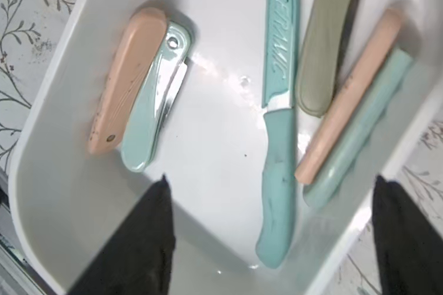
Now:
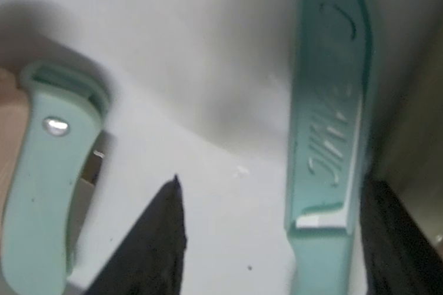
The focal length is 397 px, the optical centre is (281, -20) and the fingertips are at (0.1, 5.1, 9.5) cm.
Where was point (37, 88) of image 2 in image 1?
[171, 23]
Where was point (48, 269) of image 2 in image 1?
[140, 156]
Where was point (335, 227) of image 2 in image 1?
[284, 107]
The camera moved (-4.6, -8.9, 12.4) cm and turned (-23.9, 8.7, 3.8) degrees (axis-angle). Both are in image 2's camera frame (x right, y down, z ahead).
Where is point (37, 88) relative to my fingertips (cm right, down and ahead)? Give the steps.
Same point in image 1: (171, 23)
Lens distortion: small
Without the rotation = (171, 23) rotated by (23.9, -8.7, -3.8) degrees = (93, -139)
Disparity in y = -139 − 88 = -227 px
Pixels from centre = -139 − (-20) = -119 px
Depth = (focal length × move down − pixels from centre × move ahead) ÷ disparity = (397 × (-8.9) − (-119) × 12.4) ÷ (-227) = (-3533.3 − (-1475.6)) ÷ (-227) = -2057.7 ÷ (-227) = 9.1 cm
Right of the camera ≈ -5.5 cm
Down from the camera ≈ 2.3 cm
From the fingertips = (right, down, depth) − fingertips = (-5.5, 2.3, 9.1) − (0.1, 5.1, 9.5) = (-5.6, -2.8, -0.4) cm
Would closing now pinch that exact spot? no
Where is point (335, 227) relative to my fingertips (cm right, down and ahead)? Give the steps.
Same point in image 1: (284, 107)
Lens distortion: small
Without the rotation = (284, 107) rotated by (23.9, -8.7, -3.8) degrees = (226, -61)
Disparity in y = -61 − 227 = -288 px
Pixels from centre = -61 − (-20) = -41 px
Depth = (focal length × move down − pixels from centre × move ahead) ÷ disparity = (397 × (-8.9) − (-41) × 12.4) ÷ (-288) = (-3533.3 − (-508.4)) ÷ (-288) = -3024.9 ÷ (-288) = 10.5 cm
Right of the camera ≈ 1.4 cm
Down from the camera ≈ 6.1 cm
From the fingertips = (right, down, depth) − fingertips = (1.4, 6.1, 10.5) − (0.1, 5.1, 9.5) = (1.3, 1.0, 1.0) cm
Would closing now pinch that exact spot? maybe
